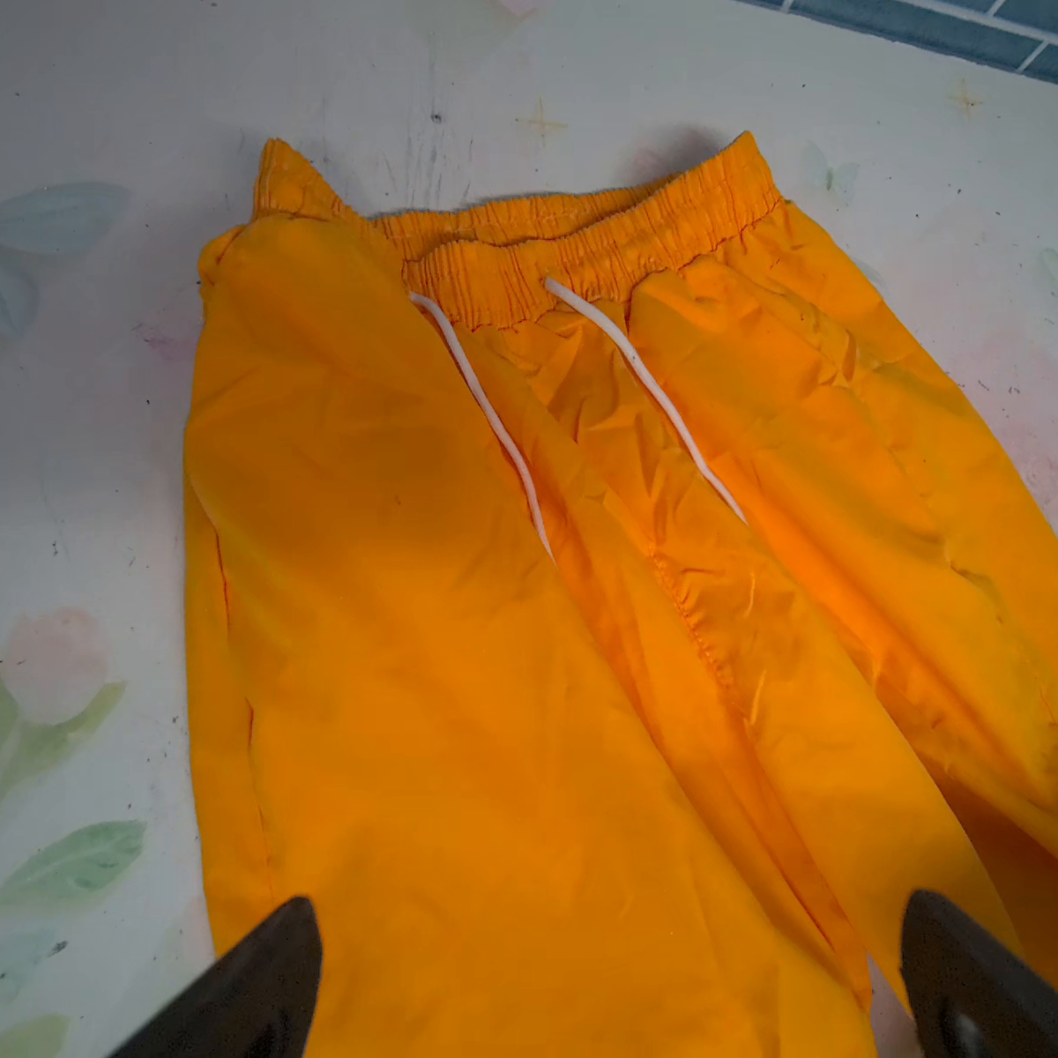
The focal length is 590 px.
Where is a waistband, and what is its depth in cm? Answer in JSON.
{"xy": [474, 258], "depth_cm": 30.6}
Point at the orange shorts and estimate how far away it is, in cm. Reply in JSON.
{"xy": [609, 780], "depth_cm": 26.4}
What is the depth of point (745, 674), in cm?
29.8
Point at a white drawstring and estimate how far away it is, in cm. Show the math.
Position in the image: (521, 479)
Edge pixels: (422, 295), (544, 524)
Size in the image = sqrt((544 - 422)^2 + (524 - 295)^2) = 259 px
Physical size: about 12.5 cm
Distance = focal length * physical size / size in the image = 590 * 12.5 / 259 = 28.5 cm
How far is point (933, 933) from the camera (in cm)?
8.3
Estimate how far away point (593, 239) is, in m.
0.34
